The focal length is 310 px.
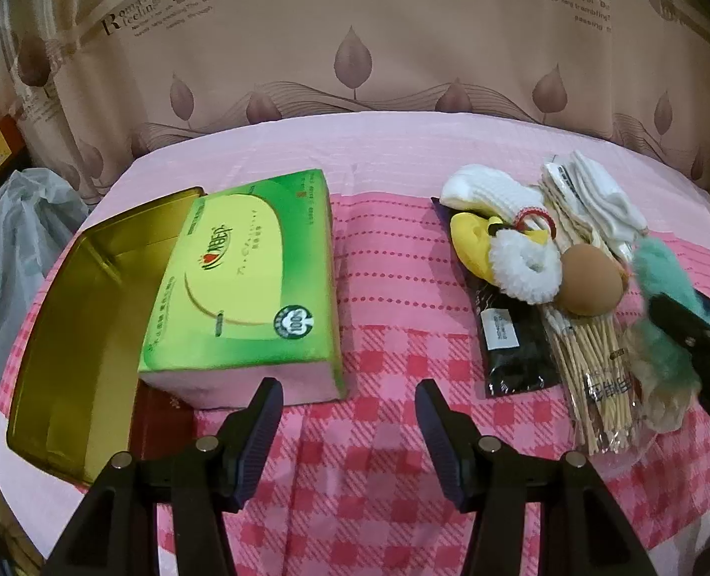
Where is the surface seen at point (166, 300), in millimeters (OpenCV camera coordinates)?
(-93, 5, 129)

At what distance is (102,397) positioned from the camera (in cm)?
16.7

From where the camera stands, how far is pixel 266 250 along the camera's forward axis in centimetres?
13.8

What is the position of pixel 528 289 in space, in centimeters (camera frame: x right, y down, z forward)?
(8.7, 0.0, 13.6)

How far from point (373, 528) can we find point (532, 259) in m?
0.15

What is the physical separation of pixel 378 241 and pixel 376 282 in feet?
0.13

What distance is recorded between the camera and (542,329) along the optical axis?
0.509 ft

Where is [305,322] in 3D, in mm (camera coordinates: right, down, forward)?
(-19, 13, 116)

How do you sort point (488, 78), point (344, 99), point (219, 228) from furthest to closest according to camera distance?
1. point (344, 99)
2. point (488, 78)
3. point (219, 228)

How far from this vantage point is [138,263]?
0.24 m

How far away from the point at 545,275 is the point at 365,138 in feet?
0.88

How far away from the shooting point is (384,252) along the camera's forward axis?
21.3cm

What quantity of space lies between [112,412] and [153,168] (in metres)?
0.39

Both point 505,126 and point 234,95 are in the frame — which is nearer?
point 505,126

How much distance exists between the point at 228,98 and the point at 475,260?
0.44m

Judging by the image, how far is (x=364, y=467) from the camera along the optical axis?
0.429 feet

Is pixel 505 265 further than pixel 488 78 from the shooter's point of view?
No

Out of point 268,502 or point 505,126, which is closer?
point 268,502

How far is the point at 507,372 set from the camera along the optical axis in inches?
5.63

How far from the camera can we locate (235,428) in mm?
79

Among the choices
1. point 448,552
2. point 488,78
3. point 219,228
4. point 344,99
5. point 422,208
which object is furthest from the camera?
point 344,99

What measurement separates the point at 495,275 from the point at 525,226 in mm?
48

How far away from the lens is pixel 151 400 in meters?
0.12
